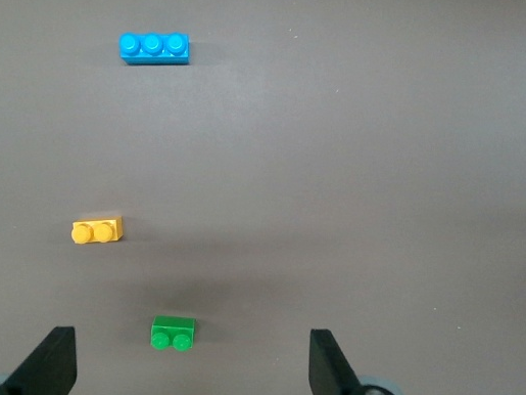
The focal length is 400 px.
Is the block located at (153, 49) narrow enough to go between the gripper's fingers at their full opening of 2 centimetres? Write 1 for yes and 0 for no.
0
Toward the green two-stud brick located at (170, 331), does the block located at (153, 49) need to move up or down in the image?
down
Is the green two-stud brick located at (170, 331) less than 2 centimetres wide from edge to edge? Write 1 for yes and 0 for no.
0
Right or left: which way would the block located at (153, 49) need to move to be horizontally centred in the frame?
right
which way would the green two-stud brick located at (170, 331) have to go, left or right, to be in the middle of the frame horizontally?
right
